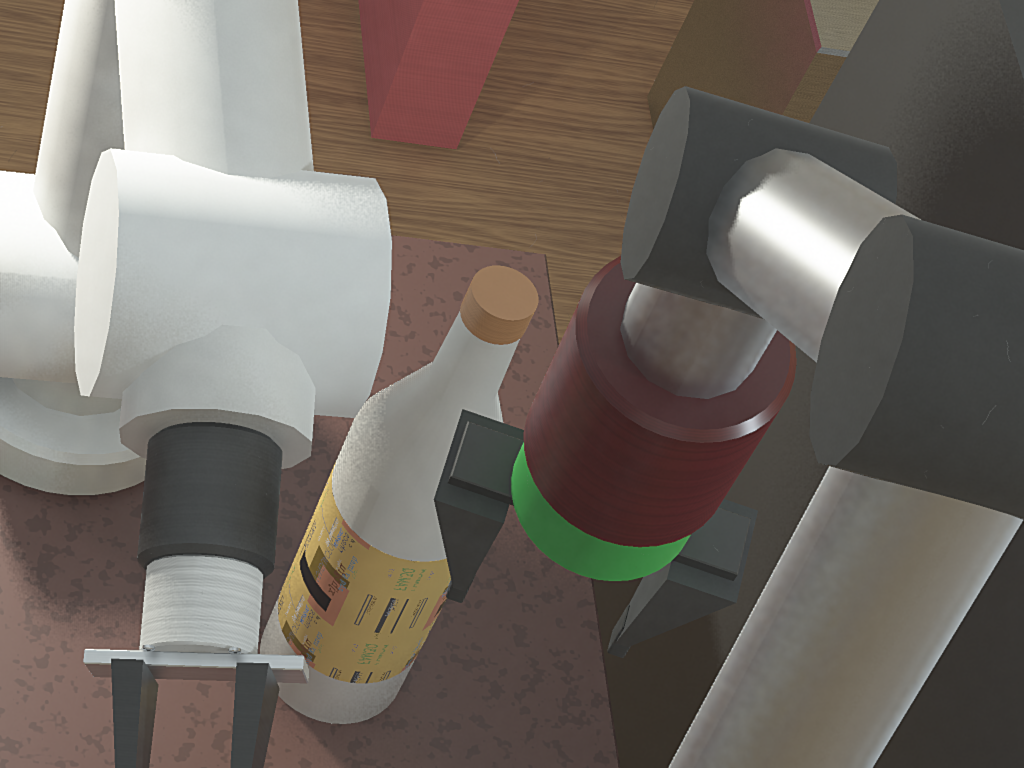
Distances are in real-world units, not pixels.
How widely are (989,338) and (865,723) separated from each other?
0.115m

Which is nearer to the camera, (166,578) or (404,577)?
(166,578)

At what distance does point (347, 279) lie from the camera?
1028 millimetres

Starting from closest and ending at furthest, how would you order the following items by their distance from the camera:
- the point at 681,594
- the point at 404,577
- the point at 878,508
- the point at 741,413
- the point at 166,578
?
1. the point at 878,508
2. the point at 741,413
3. the point at 681,594
4. the point at 166,578
5. the point at 404,577

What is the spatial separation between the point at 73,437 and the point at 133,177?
307 mm

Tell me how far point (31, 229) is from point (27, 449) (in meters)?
0.124

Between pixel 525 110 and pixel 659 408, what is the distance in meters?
1.881

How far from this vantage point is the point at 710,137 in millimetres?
703

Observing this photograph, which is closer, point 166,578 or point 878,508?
point 878,508

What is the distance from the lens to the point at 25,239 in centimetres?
122.3

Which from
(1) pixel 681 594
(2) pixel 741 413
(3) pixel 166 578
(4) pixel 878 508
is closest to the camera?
(4) pixel 878 508

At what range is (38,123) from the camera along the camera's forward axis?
7.931ft

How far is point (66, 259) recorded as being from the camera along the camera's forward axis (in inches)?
48.34

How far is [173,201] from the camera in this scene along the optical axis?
1.015 meters

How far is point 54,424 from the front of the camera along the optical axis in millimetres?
1295

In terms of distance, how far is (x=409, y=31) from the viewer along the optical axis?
243.1 cm

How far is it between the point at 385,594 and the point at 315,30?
1.504 metres

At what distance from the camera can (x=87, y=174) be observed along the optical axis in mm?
1205

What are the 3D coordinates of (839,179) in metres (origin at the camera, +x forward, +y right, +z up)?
(0.671, 0.087, 0.054)

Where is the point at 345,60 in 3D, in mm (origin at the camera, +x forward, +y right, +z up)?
(2598, -171, 333)

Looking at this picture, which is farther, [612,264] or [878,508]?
[612,264]

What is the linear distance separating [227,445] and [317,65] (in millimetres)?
1611

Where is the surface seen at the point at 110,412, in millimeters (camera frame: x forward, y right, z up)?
(1310, -208, -15)
